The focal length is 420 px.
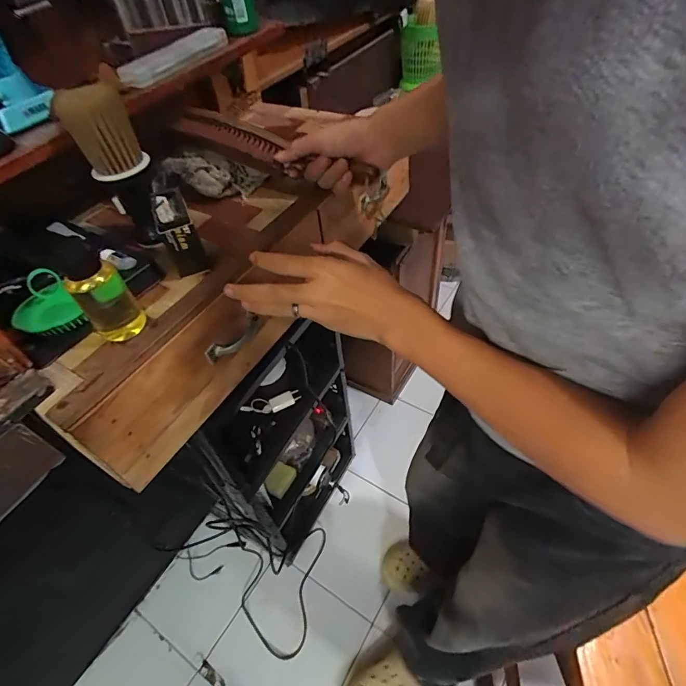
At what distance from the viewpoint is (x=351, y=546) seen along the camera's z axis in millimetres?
1095

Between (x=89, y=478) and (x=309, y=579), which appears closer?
(x=89, y=478)

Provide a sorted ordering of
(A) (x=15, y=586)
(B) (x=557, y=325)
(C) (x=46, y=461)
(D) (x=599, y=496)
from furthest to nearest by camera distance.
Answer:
1. (A) (x=15, y=586)
2. (C) (x=46, y=461)
3. (B) (x=557, y=325)
4. (D) (x=599, y=496)

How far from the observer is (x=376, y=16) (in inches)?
36.51

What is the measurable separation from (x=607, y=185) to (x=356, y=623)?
3.700 feet

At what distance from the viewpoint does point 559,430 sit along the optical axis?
0.857ft

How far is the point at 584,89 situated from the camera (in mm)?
145

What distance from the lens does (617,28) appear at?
131 mm

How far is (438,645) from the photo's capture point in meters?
0.612

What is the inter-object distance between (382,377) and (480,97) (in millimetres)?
1032

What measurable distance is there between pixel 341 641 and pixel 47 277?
1007 millimetres

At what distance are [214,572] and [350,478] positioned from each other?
1.427 ft

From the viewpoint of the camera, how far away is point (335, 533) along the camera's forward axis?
1.112 metres

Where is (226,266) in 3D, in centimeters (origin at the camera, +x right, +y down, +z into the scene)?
(-11.6, -7.6, 41.5)

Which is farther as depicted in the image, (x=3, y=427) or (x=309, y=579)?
(x=309, y=579)

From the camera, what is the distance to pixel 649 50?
126 millimetres

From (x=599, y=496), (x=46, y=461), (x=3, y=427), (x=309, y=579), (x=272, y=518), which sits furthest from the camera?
(x=309, y=579)

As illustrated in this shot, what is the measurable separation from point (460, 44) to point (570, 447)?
9.50 inches

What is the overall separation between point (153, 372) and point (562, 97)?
340 mm

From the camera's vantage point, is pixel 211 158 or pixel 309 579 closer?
pixel 211 158

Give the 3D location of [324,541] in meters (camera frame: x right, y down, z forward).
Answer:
(-0.049, 0.522, 1.097)

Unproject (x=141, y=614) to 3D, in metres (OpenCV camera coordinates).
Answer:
(-0.511, 0.689, 1.058)

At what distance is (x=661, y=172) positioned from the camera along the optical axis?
0.430 ft
